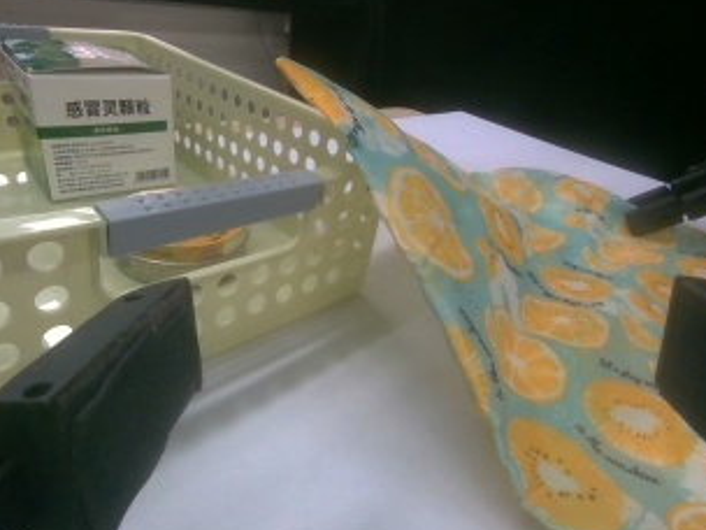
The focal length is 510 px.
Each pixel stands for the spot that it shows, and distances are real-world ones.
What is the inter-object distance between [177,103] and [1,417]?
0.360 m

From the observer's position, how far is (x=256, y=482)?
0.173 meters

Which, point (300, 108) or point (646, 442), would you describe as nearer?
point (646, 442)

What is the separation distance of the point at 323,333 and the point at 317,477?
0.080 m

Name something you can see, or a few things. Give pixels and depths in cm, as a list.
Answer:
- cloth [535,289]: 30.1 cm
- pale yellow perforated basket [270,126]: 30.7 cm

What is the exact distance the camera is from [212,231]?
169 mm

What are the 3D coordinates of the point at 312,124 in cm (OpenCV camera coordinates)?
(-2.2, -7.8, 28.0)

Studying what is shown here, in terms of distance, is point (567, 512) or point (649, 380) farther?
point (649, 380)

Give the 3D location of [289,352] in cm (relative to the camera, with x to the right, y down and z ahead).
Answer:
(-2.9, 4.0, 23.1)

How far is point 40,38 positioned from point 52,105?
101 mm

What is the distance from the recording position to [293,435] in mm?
192

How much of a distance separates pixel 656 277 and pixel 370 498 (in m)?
0.263

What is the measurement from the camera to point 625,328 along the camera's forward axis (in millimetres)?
272

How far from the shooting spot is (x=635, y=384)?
23.5cm

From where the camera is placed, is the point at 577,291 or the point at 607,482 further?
the point at 577,291

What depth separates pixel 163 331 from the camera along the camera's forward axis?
0.263 feet

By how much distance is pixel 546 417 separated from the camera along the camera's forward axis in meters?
0.214

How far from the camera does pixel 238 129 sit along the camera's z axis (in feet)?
1.083
